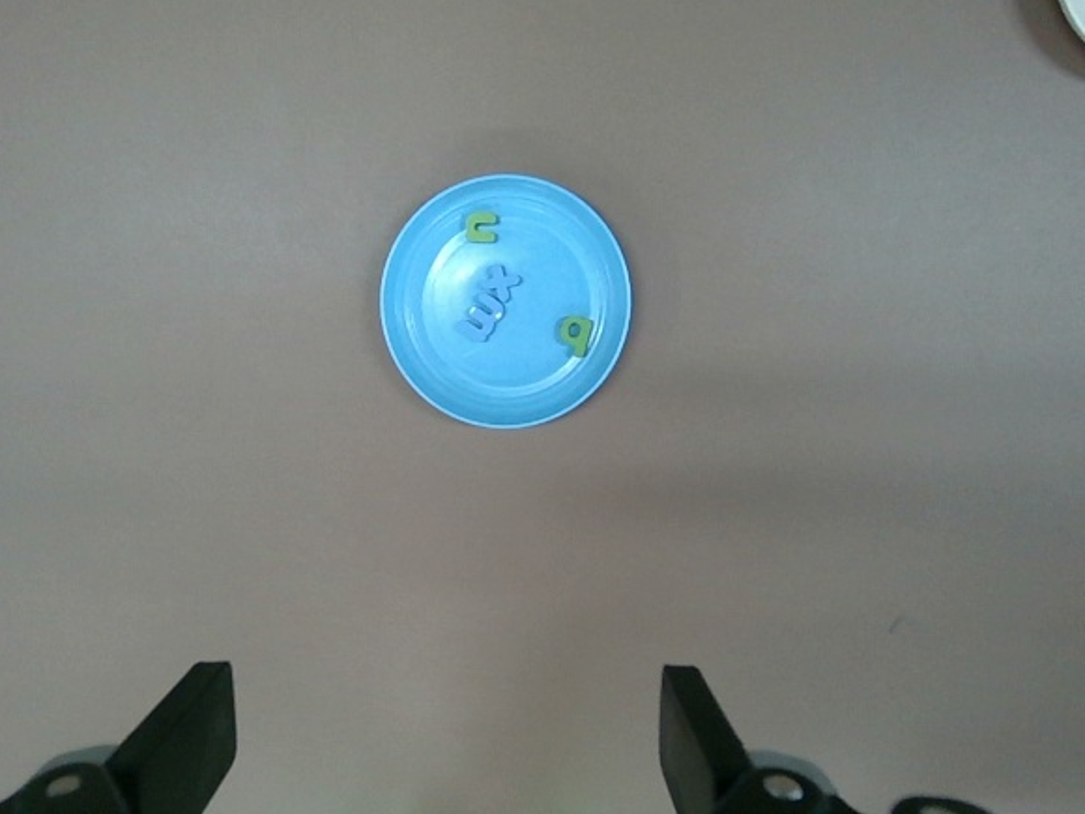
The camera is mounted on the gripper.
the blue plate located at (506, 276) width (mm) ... 197
